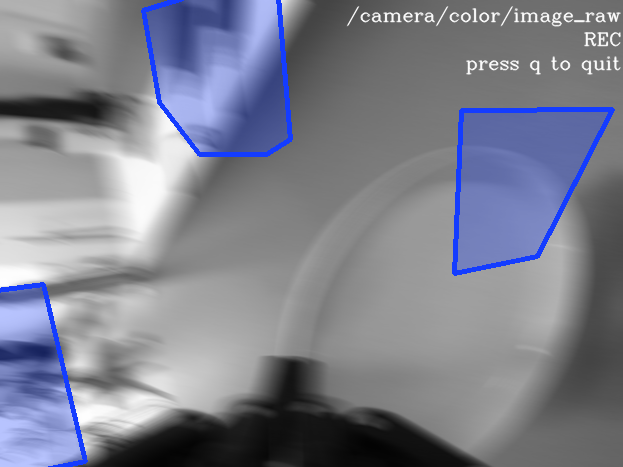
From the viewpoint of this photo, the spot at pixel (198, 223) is 72.8 centimetres away.
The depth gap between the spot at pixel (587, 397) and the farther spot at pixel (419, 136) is 7.9 centimetres.
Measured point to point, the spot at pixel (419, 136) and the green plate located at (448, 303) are 20.2 centimetres apart.
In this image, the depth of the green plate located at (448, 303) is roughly 19.4 centimetres.
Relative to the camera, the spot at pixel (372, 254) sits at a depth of 17.0 centimetres.
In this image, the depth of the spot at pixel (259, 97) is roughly 52.7 centimetres.
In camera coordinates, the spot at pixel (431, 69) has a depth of 33.0 centimetres.
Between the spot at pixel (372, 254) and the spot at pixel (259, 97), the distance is 42.4 centimetres.
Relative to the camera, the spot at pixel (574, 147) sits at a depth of 25.8 centimetres.
